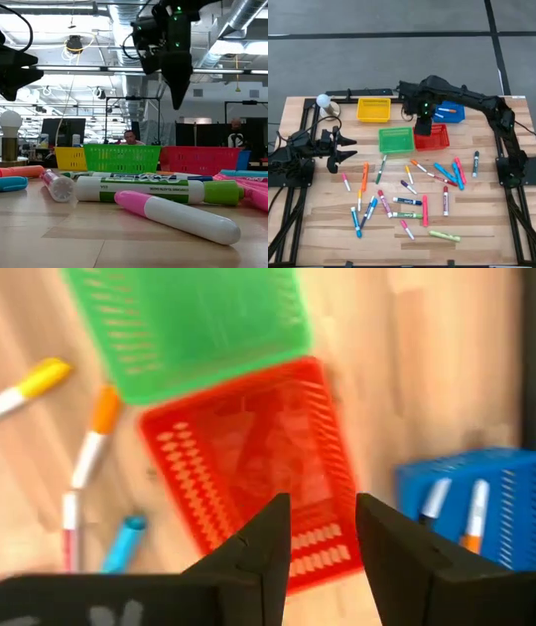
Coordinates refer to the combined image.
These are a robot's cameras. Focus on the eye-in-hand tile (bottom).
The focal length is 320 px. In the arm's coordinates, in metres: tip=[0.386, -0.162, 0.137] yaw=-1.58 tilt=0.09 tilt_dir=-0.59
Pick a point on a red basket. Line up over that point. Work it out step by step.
Red basket: at (242, 457)
Spot straight below the gripper: (297, 421)
Offset right in the image ≈ -0.043 m
Offset up in the image ≈ -0.029 m
Image right, in the arm's axes = (cos(yaw), sin(yaw)) = (cos(-1.58), sin(-1.58)) = (-0.009, -1.000)
Image up, in the arm's axes = (-sin(yaw), cos(yaw)) = (1.000, -0.009)
Move = offset right × image right + offset up × image up = -0.043 × (-0.009, -1.000) + (-0.029) × (1.000, -0.009) = (-0.029, 0.043) m
New position = tip + move = (0.386, -0.162) + (-0.029, 0.043) = (0.357, -0.119) m
Length of the move = √((-0.029)² + 0.043²) = 0.052 m
Lined up before the move (within 0.02 m)? 0.052 ≥ 0.02, so no
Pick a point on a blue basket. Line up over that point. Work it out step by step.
Blue basket: at (530, 497)
Spot straight below the gripper: (297, 421)
Offset right in the image ≈ 0.182 m
Offset up in the image ≈ -0.057 m
Image right, in the arm's axes = (cos(yaw), sin(yaw)) = (cos(-1.58), sin(-1.58)) = (-0.009, -1.000)
Image up, in the arm's axes = (-sin(yaw), cos(yaw)) = (1.000, -0.009)
Move = offset right × image right + offset up × image up = 0.182 × (-0.009, -1.000) + (-0.057) × (1.000, -0.009) = (-0.059, -0.181) m
New position = tip + move = (0.386, -0.162) + (-0.059, -0.181) = (0.327, -0.343) m
Length of the move = √((-0.059)² + (-0.181)²) = 0.190 m
Lined up before the move (within 0.02 m)? 0.190 ≥ 0.02, so no
